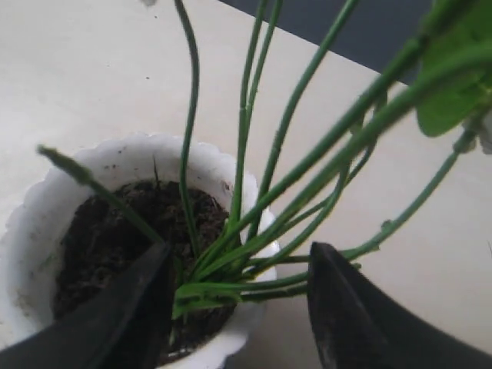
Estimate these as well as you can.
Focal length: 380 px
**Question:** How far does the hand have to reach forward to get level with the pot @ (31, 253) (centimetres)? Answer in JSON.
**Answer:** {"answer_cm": 5.4}

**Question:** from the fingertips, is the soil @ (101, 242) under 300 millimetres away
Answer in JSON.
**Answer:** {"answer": true}

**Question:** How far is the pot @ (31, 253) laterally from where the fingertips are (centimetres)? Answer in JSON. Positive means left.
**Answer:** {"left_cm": 9.9}

